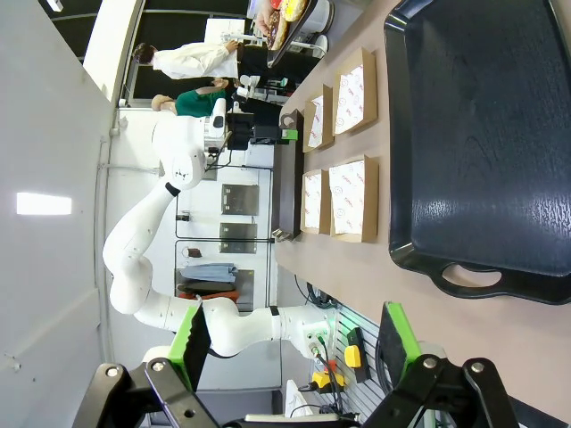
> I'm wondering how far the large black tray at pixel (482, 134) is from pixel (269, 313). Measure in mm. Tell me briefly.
roughly 880 mm
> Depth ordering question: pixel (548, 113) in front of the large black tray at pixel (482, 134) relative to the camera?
yes
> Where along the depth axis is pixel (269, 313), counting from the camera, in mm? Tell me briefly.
1035 mm or so.
